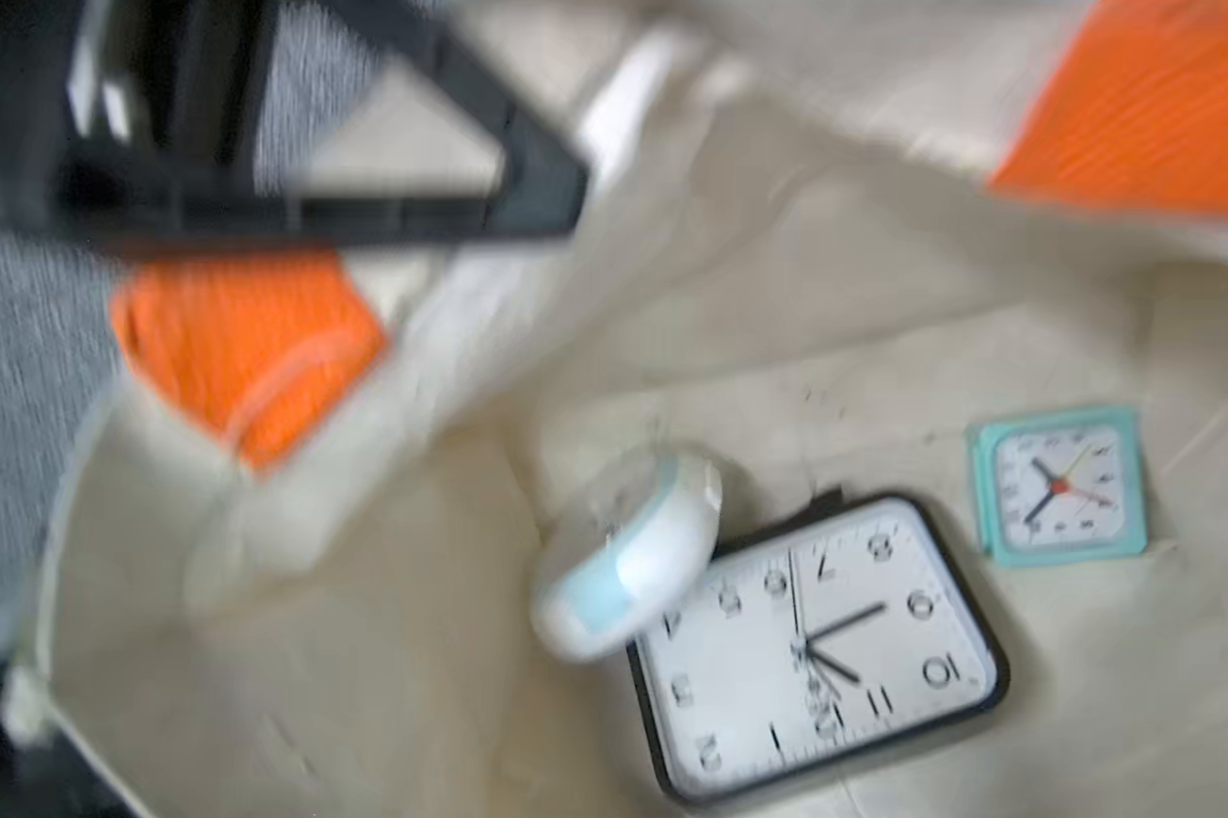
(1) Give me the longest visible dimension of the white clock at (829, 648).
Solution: 15.0 centimeters
